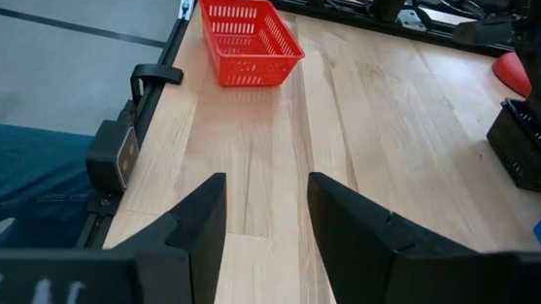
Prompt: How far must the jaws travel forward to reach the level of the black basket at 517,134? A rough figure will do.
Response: 26cm ahead.

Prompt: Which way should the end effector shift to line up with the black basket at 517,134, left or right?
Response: It's right for the black basket at 517,134.

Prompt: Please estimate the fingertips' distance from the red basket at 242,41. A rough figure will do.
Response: Close to 41cm.

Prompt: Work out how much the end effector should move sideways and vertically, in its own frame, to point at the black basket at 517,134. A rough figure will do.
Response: The gripper should go 33cm to the right and 8cm down.

